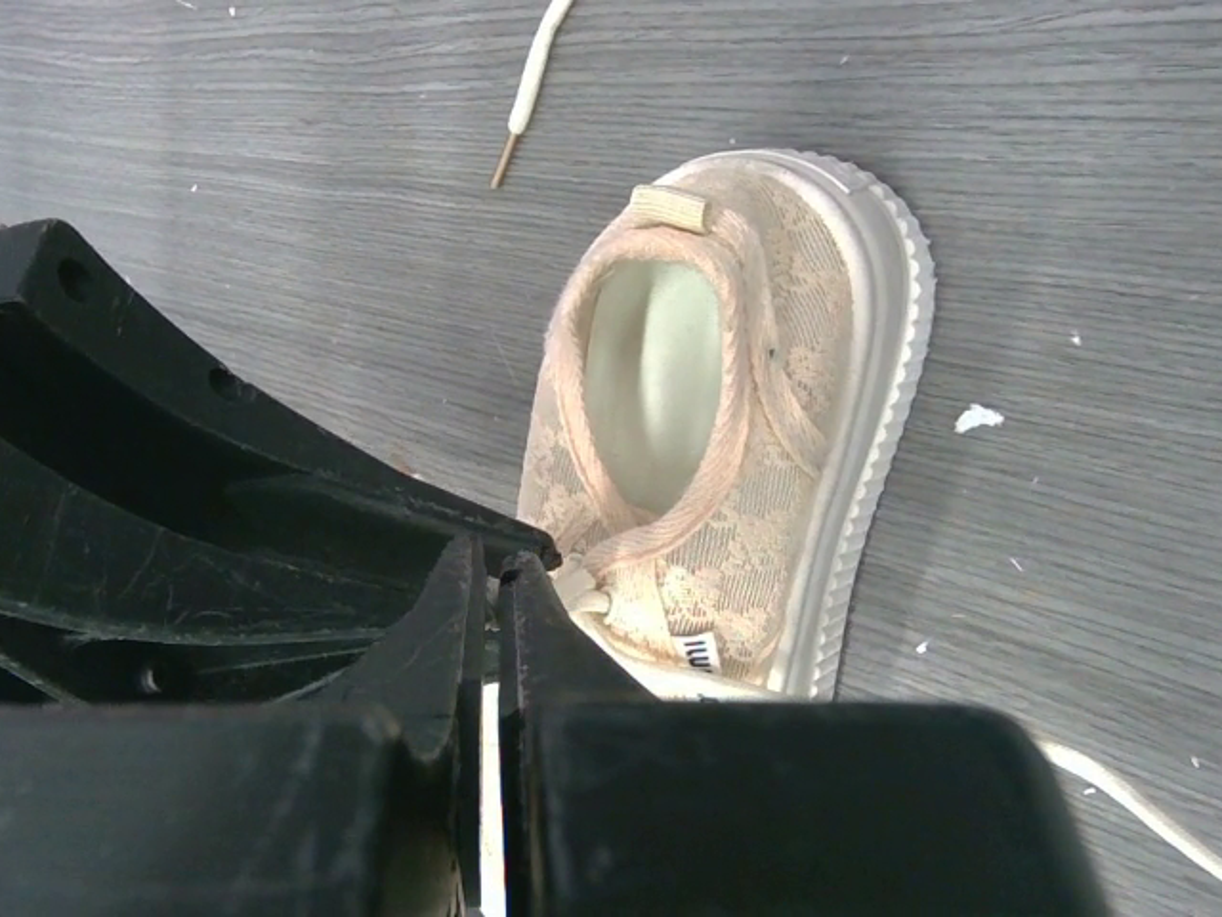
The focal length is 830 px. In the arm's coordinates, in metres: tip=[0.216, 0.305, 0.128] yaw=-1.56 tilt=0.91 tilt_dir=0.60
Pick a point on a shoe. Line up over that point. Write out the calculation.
Shoe: at (745, 306)
Spot straight below the gripper: (626, 519)
Error right in the picture ≈ 0.032 m
Error up in the picture ≈ 0.047 m
Picture right, in the arm's axes = (cos(yaw), sin(yaw)) = (cos(-1.56), sin(-1.56)) = (0.011, -1.000)
Picture up, in the arm's axes = (-sin(yaw), cos(yaw)) = (1.000, 0.011)
Move = error right * picture right + error up * picture up = 0.032 * (0.011, -1.000) + 0.047 * (1.000, 0.011) = (0.047, -0.031) m
Target = tip + move = (0.216, 0.305) + (0.047, -0.031) = (0.263, 0.274) m
Distance to move = sqrt(0.047^2 + (-0.031)^2) = 0.056 m
Lined up already (within 0.02 m)? 0.056 >= 0.02, so no
